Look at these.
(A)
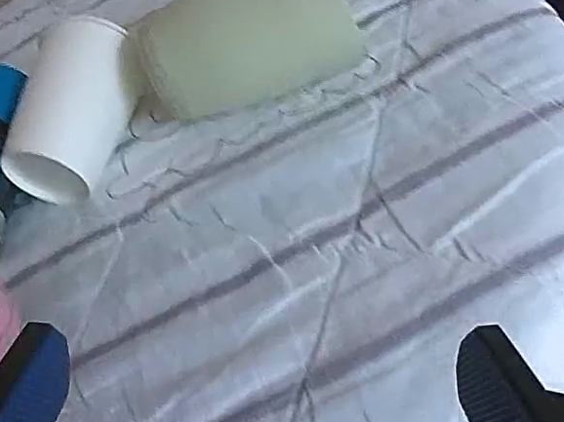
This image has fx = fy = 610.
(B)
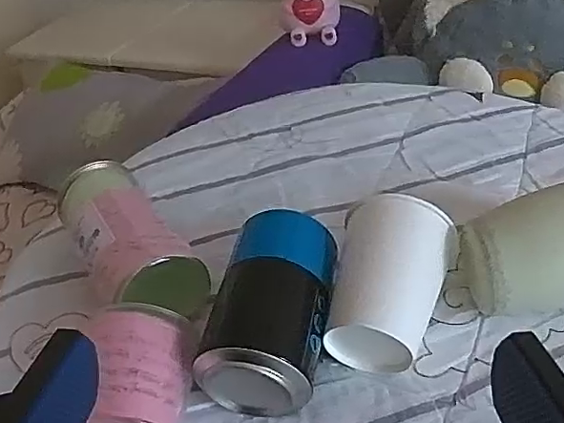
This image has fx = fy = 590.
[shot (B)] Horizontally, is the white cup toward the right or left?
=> Right.
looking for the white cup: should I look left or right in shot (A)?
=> Left.
